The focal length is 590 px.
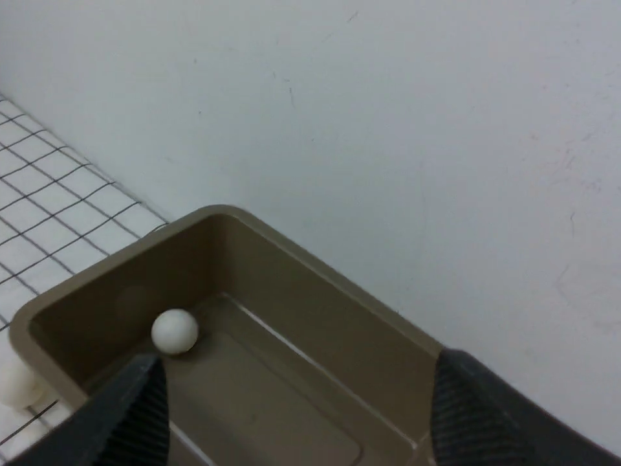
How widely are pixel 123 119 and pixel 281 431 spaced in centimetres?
36.2

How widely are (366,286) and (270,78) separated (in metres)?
0.19

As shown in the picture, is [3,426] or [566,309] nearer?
[566,309]

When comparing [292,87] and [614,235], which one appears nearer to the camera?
[614,235]

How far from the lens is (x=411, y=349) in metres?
0.47

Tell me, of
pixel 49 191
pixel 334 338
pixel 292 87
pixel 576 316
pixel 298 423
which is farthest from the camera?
pixel 49 191

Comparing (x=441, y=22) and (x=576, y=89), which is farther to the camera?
(x=441, y=22)

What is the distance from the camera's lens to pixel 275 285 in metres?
0.55

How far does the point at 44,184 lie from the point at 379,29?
47.5 centimetres

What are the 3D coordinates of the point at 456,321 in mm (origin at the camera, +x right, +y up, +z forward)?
(110, -67, 449)

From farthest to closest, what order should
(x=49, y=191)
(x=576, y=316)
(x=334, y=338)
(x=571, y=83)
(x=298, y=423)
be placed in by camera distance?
(x=49, y=191)
(x=334, y=338)
(x=298, y=423)
(x=576, y=316)
(x=571, y=83)

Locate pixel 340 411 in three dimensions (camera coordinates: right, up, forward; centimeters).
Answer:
(2.6, -15.4, 50.3)

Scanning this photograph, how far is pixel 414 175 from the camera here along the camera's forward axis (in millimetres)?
402

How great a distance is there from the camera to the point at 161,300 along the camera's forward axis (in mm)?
536

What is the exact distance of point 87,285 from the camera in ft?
1.51

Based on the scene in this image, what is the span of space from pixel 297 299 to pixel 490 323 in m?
0.18

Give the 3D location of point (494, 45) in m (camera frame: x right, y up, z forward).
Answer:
(0.098, 0.100, 0.322)

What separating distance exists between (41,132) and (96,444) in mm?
754

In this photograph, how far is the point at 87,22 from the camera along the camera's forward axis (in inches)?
22.47

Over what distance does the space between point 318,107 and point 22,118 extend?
513 mm

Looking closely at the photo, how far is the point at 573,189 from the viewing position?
0.33 m

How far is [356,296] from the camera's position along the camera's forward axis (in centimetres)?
48.2

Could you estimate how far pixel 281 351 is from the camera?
54.2 cm
